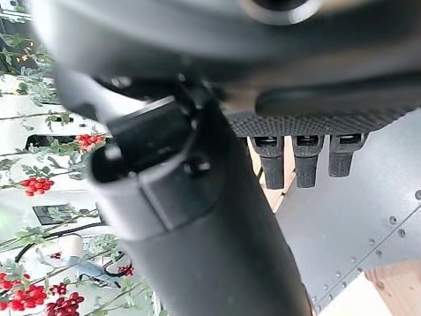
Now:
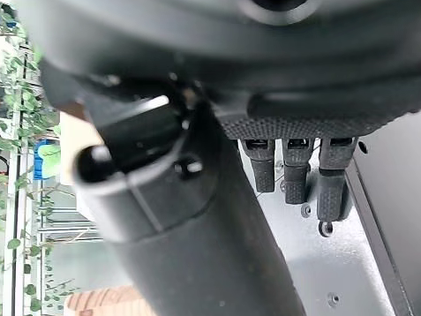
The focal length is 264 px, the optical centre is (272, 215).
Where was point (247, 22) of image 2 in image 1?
on the gripper
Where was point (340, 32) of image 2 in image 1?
on the gripper
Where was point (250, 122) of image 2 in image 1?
on the gripper
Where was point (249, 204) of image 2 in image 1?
on the gripper
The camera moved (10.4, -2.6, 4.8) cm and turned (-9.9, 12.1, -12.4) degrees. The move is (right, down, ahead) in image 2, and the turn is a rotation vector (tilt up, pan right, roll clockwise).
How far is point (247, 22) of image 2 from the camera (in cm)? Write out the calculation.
Match in image 1: it moves with the camera, so can't triangulate
Depth ~ 3.9 cm
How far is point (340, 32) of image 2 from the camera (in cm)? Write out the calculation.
Match in image 1: it moves with the camera, so can't triangulate
Depth ~ 4.1 cm
